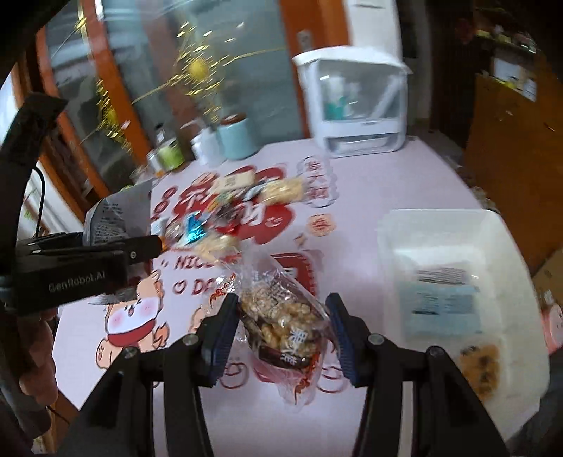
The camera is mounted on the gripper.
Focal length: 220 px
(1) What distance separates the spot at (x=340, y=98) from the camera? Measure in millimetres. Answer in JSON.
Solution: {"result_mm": 440}
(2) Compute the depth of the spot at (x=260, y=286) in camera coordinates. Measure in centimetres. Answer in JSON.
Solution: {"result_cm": 11.2}
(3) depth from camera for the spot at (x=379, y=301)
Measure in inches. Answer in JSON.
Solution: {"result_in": 11.0}
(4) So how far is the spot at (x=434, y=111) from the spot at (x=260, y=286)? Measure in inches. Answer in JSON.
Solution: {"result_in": 135.5}
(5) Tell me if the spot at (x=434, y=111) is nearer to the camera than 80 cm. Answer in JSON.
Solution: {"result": false}
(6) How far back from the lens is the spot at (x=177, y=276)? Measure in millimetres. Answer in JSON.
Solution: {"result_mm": 378}
